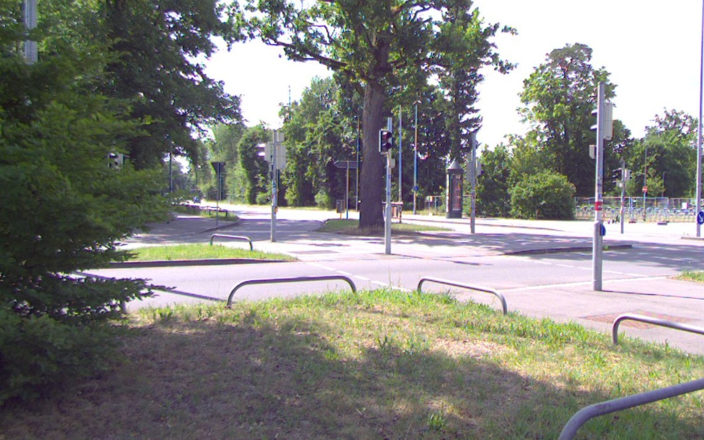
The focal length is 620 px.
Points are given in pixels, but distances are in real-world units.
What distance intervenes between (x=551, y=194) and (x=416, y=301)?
49506 mm

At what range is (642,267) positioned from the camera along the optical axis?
13420 millimetres

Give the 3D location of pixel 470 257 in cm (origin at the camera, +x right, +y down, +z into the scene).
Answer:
(291, 87, 1515)

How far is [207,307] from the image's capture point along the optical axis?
734 cm

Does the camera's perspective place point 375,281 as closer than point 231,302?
No

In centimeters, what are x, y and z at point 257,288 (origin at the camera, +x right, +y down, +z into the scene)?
(-151, 106, 1003)

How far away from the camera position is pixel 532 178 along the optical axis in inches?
2159

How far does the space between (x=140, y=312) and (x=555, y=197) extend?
5142cm

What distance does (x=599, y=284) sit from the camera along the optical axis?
10665 mm

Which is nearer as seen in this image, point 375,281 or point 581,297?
point 581,297

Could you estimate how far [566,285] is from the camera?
416 inches

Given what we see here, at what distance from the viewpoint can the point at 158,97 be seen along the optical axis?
34.0m

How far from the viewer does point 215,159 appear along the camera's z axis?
33.4 metres

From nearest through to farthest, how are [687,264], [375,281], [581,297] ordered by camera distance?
[581,297], [375,281], [687,264]

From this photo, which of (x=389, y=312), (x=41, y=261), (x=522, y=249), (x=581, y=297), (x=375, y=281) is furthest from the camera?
(x=522, y=249)

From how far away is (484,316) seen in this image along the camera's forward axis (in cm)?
722

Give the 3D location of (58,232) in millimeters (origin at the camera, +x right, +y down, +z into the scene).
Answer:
(-1832, 76, 3967)

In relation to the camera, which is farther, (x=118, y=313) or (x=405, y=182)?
(x=405, y=182)

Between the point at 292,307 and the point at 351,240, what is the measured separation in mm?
11371

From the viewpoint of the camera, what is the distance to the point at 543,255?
1592cm

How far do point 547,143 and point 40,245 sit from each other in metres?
79.6

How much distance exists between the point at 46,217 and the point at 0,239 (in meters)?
0.29

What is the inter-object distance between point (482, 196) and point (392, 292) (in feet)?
174
